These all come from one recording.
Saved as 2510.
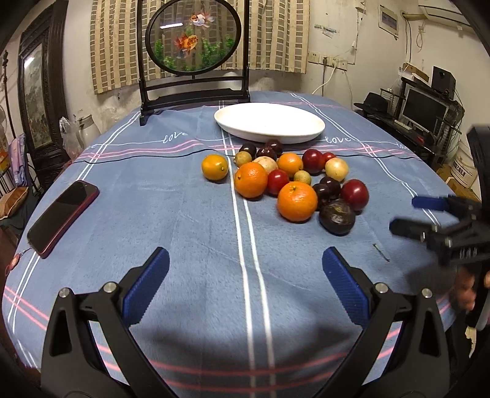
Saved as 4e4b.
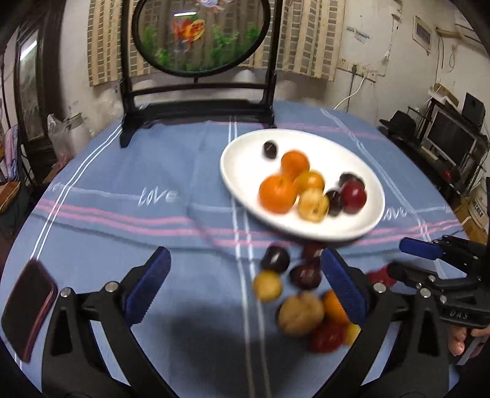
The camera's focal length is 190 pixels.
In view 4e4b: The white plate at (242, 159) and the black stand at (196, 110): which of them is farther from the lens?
the black stand
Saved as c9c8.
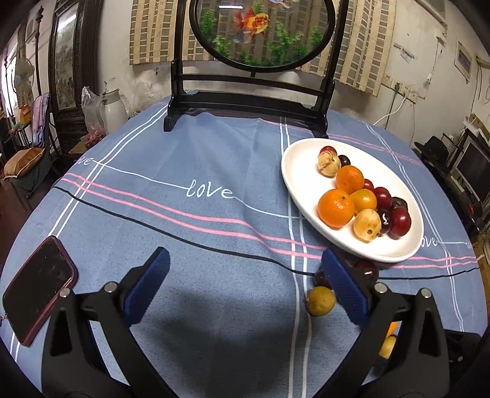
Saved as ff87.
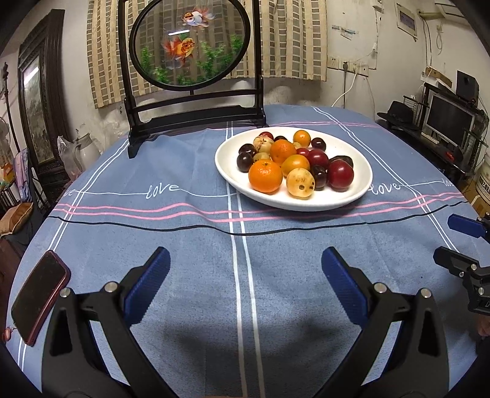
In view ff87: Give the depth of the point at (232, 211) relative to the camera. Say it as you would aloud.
two hundred thirty-six millimetres
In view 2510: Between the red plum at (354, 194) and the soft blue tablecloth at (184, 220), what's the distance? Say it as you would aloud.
two hundred six millimetres
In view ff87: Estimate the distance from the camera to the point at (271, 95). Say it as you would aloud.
one thousand twenty-three millimetres
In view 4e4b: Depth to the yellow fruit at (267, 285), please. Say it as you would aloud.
one hundred forty-eight millimetres
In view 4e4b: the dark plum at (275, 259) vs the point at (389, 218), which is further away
the point at (389, 218)
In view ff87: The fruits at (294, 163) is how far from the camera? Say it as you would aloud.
two hundred fifty-seven millimetres
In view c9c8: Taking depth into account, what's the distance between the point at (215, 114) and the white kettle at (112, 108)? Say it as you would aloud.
six hundred twelve millimetres
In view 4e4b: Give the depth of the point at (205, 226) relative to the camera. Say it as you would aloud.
two hundred ten millimetres
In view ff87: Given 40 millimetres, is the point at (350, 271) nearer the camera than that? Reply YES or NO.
NO
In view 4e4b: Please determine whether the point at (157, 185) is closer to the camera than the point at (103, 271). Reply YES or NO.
NO
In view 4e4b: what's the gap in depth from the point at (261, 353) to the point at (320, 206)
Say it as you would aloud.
eighty-five millimetres
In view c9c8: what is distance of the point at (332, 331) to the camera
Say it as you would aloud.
one hundred twenty-seven millimetres
